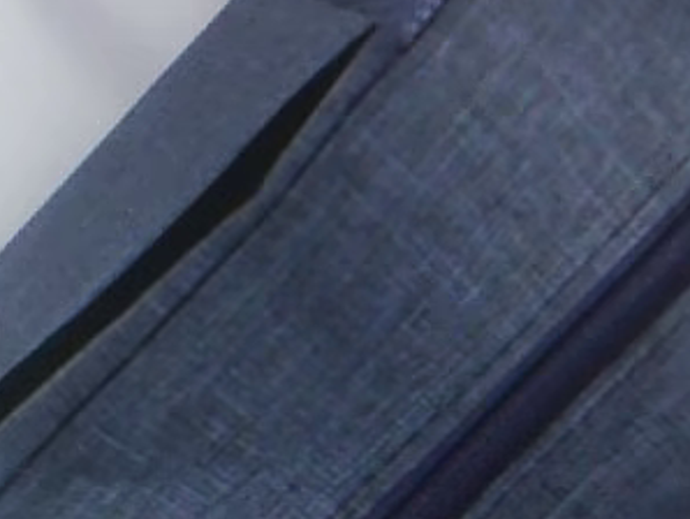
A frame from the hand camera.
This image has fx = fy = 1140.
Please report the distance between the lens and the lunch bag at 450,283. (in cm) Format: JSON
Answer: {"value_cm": 16.0}
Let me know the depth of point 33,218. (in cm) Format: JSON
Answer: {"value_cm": 32.4}
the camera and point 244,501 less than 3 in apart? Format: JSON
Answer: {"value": false}
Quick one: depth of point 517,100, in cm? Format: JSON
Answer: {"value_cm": 15.9}
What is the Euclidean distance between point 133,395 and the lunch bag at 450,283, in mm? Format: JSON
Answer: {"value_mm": 47}
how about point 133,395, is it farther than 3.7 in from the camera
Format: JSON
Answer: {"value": true}
